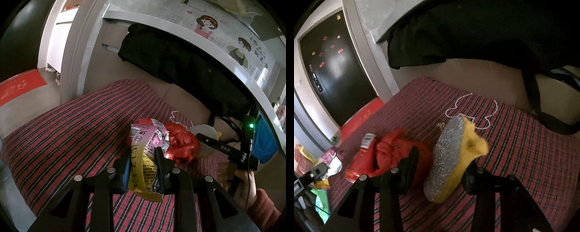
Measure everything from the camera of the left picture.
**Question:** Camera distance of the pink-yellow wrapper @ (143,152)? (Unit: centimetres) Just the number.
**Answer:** 9.7

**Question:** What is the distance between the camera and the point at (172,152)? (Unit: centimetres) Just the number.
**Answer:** 20.7

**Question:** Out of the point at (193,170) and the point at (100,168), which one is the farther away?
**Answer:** point at (193,170)

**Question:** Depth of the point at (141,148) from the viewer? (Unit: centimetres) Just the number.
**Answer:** 10.1

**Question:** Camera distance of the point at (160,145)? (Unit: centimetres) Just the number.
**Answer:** 12.3

